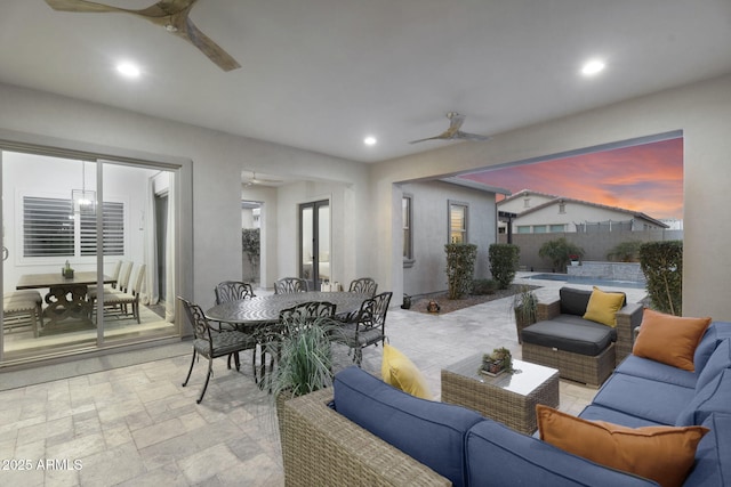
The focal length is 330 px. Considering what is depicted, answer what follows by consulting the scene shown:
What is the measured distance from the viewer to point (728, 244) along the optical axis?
10.8 feet

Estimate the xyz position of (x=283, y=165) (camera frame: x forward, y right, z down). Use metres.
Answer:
(5.65, -1.39, -1.32)

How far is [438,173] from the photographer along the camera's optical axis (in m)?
5.91

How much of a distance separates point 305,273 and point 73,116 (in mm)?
5514

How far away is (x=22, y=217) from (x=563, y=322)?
24.1 feet

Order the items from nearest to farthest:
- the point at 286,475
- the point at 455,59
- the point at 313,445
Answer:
1. the point at 313,445
2. the point at 286,475
3. the point at 455,59

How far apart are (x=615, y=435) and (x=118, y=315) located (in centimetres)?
649

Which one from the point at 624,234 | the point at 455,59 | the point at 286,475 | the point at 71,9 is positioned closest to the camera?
the point at 286,475

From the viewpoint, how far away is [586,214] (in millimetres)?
16328

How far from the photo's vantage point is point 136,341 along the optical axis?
169 inches

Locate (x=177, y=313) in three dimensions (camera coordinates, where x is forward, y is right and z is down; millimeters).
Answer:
(4625, -2608, 967)

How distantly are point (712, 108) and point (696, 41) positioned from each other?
3.42ft

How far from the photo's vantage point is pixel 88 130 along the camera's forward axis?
3.86 meters

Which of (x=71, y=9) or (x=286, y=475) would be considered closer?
(x=286, y=475)

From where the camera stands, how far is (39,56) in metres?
2.94

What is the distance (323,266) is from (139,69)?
556cm

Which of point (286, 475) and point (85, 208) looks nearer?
point (286, 475)

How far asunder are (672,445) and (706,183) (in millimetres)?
3822

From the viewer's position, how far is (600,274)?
41.6ft

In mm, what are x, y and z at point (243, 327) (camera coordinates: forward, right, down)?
(3516, -1283, 892)

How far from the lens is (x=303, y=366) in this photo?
5.49 feet

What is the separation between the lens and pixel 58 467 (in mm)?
2084

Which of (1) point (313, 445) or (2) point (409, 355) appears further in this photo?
(2) point (409, 355)
